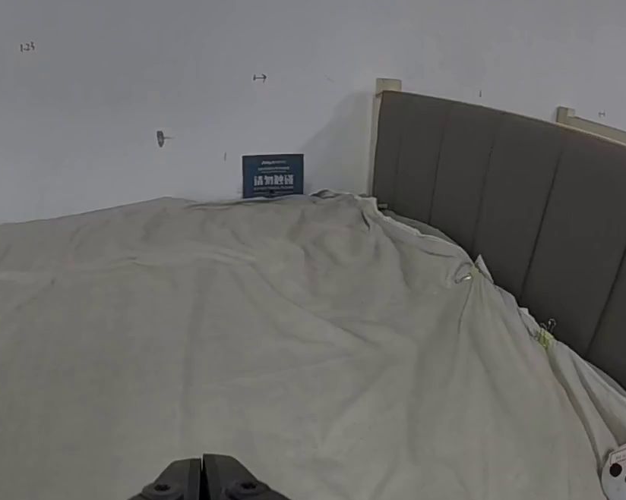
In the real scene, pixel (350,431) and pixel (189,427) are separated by 17 centimetres, point to point.
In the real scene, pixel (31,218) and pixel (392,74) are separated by 112 centimetres, point to point.
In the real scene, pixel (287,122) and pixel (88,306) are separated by 78 centimetres, point to point.
